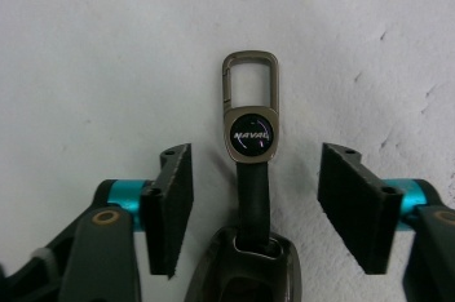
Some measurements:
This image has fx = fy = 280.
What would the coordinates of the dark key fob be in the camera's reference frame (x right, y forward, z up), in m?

(0.006, 0.092, -0.040)

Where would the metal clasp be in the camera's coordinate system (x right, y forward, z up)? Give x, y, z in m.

(0.009, 0.110, 0.032)

